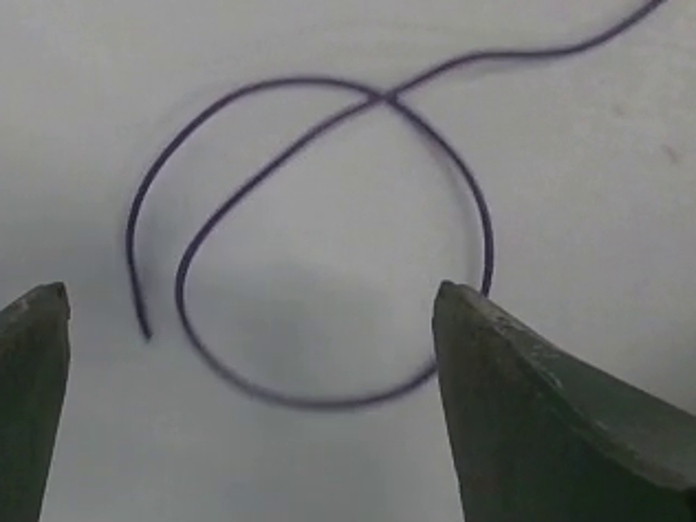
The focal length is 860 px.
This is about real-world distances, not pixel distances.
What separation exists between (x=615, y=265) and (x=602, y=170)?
0.066 ft

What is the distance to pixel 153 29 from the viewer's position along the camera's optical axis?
0.588 ft

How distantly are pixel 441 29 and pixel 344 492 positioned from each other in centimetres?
10.3

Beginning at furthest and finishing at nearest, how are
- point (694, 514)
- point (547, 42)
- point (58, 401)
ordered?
point (547, 42)
point (58, 401)
point (694, 514)

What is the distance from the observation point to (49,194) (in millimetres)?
186

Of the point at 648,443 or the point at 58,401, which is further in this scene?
the point at 58,401

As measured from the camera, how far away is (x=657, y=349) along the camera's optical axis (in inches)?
7.44

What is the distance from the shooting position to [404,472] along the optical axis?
195 millimetres

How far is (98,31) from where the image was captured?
179 mm

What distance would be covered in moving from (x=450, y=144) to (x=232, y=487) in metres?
0.091

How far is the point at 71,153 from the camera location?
0.184m

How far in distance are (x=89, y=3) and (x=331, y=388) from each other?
10.0 cm

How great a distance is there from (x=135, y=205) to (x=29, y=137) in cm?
2.8

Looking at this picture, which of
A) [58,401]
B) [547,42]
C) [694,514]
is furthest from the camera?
[547,42]

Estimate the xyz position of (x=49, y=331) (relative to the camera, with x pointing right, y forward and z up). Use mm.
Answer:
(-47, 133, -11)

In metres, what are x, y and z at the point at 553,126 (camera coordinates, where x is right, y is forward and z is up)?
(0.042, 0.181, 0.029)

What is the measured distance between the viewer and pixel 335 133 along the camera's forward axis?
18.2cm

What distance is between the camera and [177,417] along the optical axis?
7.64 inches

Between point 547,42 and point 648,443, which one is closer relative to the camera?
point 648,443

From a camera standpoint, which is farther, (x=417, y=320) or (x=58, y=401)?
(x=417, y=320)

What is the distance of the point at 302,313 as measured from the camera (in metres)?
0.189

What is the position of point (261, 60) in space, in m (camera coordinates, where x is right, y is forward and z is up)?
(-0.019, 0.180, 0.043)

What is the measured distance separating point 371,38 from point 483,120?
0.095ft
